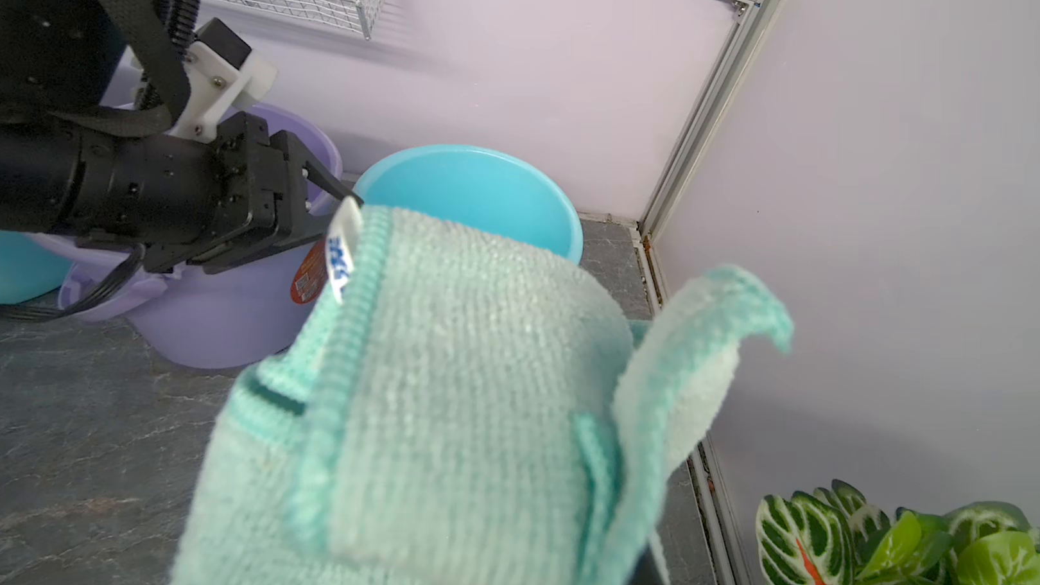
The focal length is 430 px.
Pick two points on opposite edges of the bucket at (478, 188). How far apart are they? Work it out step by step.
Actual size: about 20.9 cm
Edge pixels: (378, 162), (578, 219)
Size in pixels = sqrt((578 - 378)^2 + (219 - 162)^2) = 208 px
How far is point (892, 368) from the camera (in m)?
0.38
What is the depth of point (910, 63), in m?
0.39
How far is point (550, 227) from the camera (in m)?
0.46
